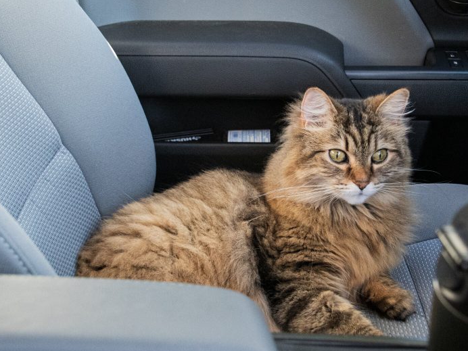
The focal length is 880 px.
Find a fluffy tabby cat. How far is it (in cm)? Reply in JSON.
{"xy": [284, 222], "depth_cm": 114.4}
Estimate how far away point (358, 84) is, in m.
1.284
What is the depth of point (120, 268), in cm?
96.3
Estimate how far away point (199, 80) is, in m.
1.216
